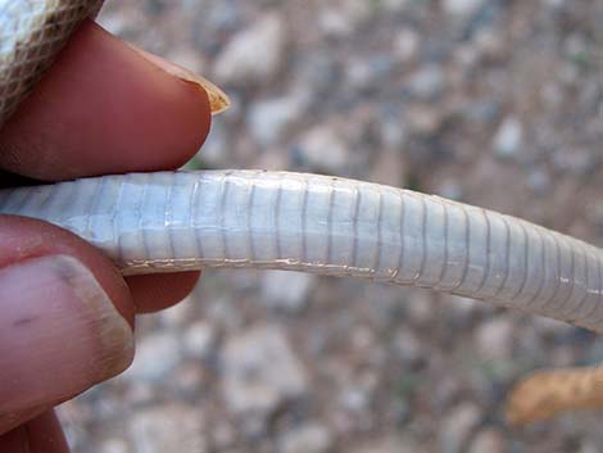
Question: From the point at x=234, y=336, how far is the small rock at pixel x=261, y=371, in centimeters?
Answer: 2.1

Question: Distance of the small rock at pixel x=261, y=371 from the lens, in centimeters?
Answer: 60.9

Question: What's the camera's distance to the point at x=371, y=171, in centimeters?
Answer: 65.1

